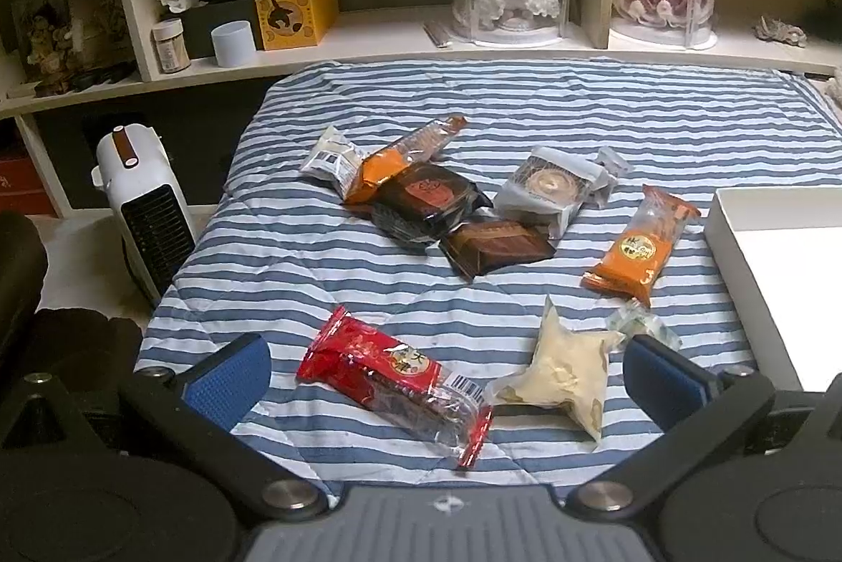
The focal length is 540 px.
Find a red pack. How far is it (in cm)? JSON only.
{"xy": [392, 373], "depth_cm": 32.4}
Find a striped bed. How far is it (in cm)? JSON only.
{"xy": [592, 115], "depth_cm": 60.6}
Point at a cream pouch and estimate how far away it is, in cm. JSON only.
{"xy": [563, 369], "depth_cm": 32.0}
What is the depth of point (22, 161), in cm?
85.3
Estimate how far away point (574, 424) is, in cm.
32.6
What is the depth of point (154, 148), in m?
0.651
